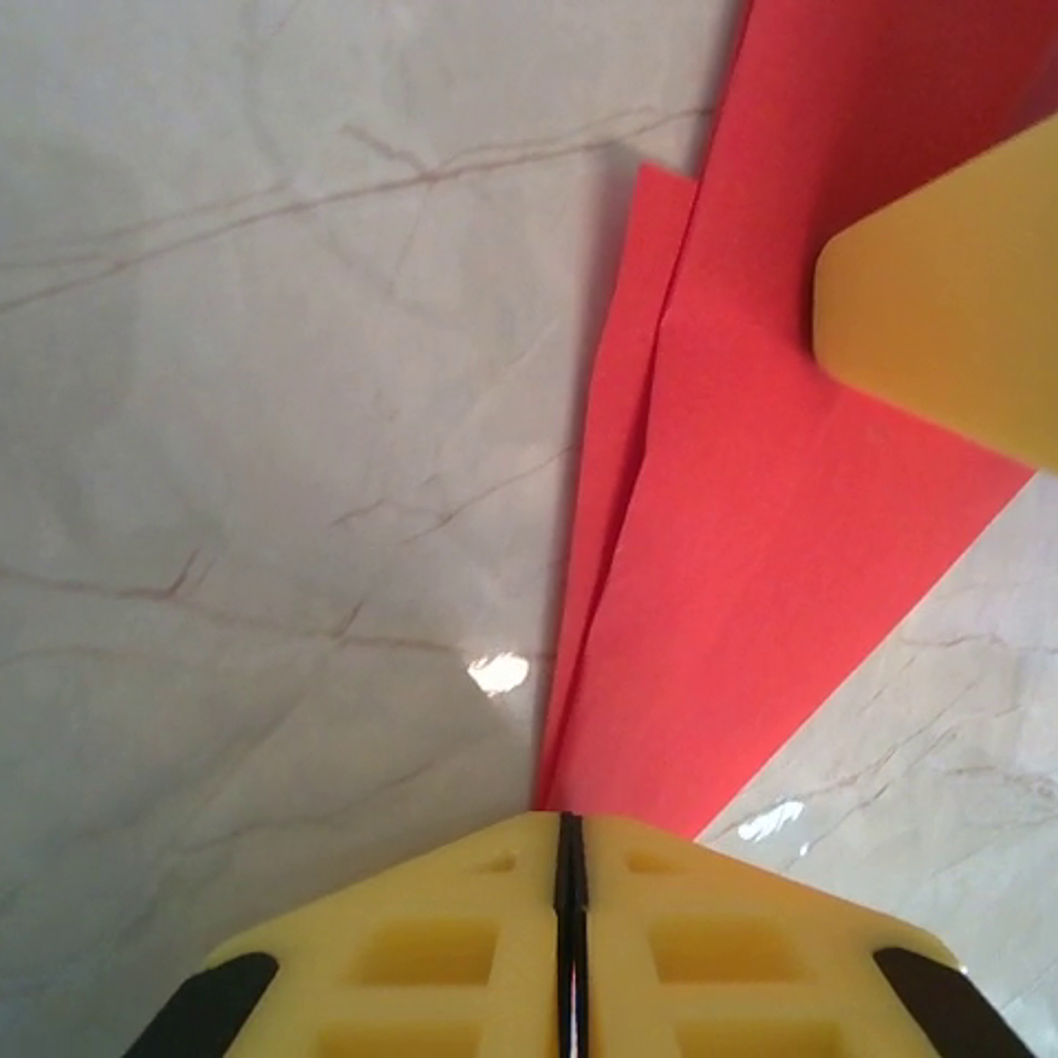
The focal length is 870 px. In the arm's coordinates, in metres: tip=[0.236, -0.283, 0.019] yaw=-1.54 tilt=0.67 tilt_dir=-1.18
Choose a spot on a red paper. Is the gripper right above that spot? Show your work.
Red paper: pixel (752, 505)
Where the gripper would land: (545, 839)
Error right in the image ≈ 0.029 m
Error up in the image ≈ 0.035 m
Image right, in the arm's axes = (cos(yaw), sin(yaw)) = (cos(-1.54), sin(-1.54)) = (0.031, -1.000)
Image up, in the arm's axes = (-sin(yaw), cos(yaw)) = (1.000, 0.031)
Move = error right * image right + error up * image up = 0.029 * (0.031, -1.000) + 0.035 * (1.000, 0.031) = (0.036, -0.028) m
New position = tip + move = (0.236, -0.283) + (0.036, -0.028) = (0.272, -0.311) m
Distance to move = sqrt(0.036^2 + (-0.028)^2) = 0.046 m
Lined up (within 0.02 m)? 0.046 >= 0.02, so no
